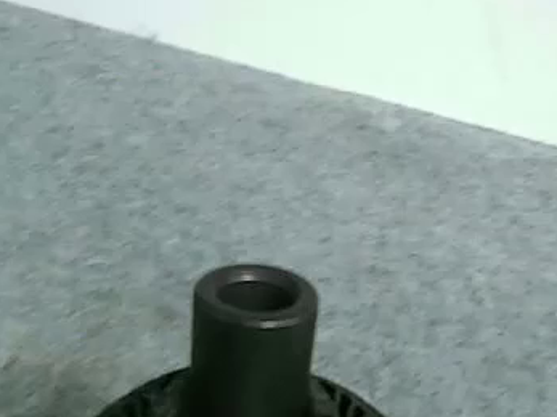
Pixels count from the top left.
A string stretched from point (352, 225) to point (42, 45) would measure 9 in.
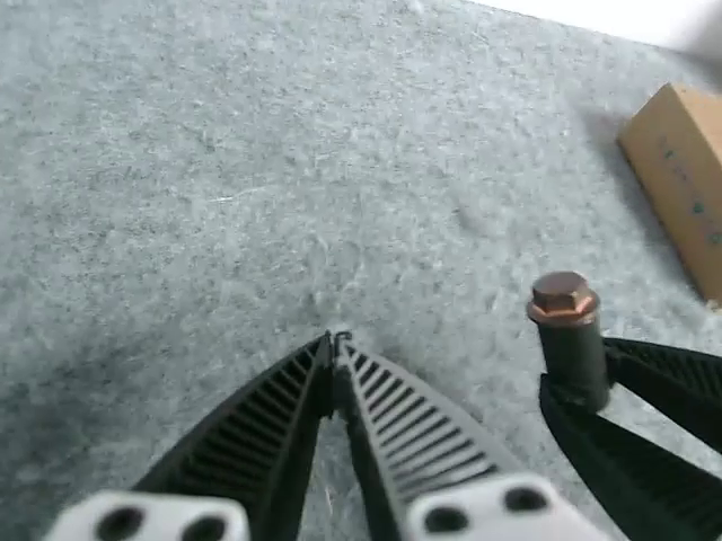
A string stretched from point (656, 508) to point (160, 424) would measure 6 in.
